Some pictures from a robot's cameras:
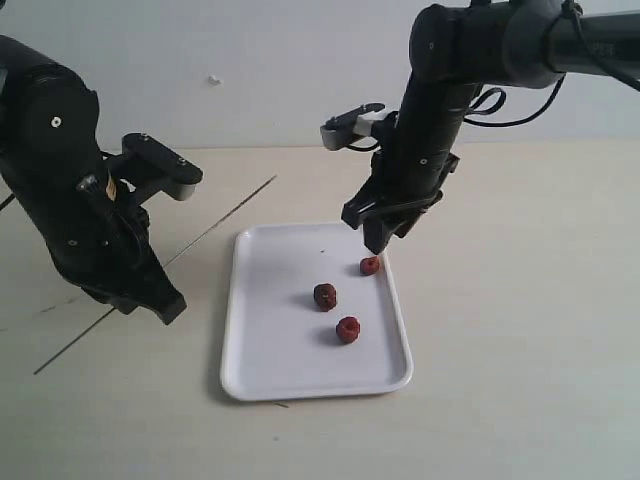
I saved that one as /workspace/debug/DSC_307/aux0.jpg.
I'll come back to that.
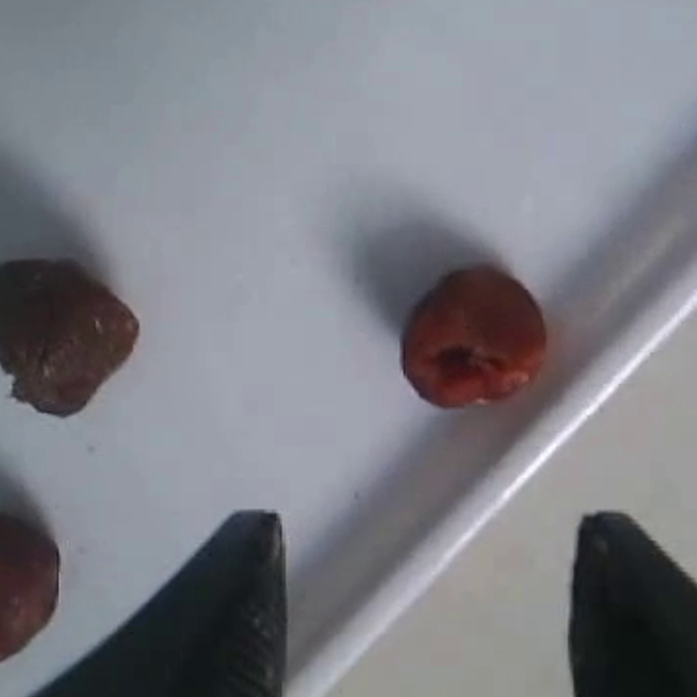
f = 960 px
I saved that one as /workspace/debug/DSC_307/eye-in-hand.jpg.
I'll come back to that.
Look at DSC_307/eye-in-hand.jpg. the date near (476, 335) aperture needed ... 2.7 centimeters
